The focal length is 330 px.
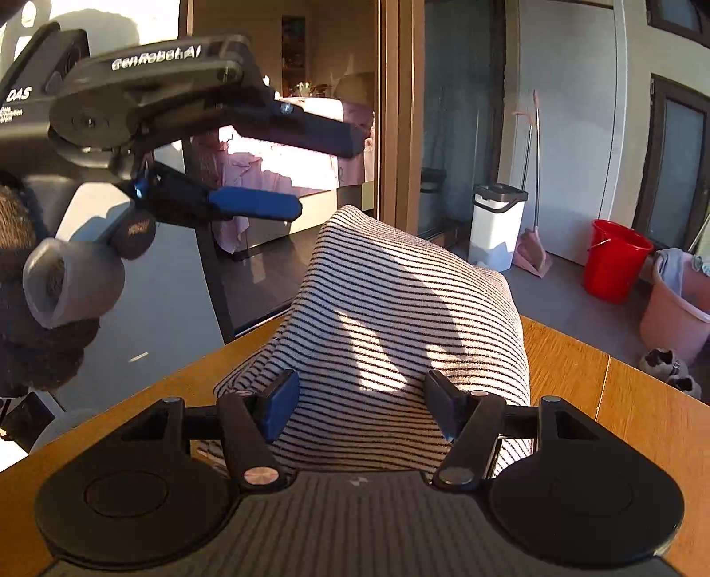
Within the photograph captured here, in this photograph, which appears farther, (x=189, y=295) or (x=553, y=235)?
(x=553, y=235)

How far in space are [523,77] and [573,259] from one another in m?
1.062

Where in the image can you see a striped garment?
(399, 328)

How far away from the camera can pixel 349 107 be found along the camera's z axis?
4.600ft

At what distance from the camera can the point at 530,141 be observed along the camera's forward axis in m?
1.367

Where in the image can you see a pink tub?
(674, 306)

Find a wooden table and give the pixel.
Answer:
(621,399)

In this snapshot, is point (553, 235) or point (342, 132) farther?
point (553, 235)

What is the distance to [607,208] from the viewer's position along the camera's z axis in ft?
4.372

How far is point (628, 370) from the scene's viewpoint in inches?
8.55

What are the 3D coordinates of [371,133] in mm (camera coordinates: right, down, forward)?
(68, -917, 1634)

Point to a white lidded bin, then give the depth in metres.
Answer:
[495, 226], 1.326 metres

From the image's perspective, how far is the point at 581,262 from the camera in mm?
1550

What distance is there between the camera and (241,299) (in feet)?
3.985

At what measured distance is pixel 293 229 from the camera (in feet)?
5.395

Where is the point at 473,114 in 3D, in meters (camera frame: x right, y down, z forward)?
(0.618, -1.009, 1.499)

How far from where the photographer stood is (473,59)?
1.380 meters

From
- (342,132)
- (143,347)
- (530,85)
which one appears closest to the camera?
(342,132)

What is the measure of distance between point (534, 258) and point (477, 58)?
115.6 centimetres

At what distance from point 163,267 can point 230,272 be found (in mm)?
848

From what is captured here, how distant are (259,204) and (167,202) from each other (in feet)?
0.200

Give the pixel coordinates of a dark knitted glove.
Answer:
[46,346]

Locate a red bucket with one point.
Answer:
[614, 260]
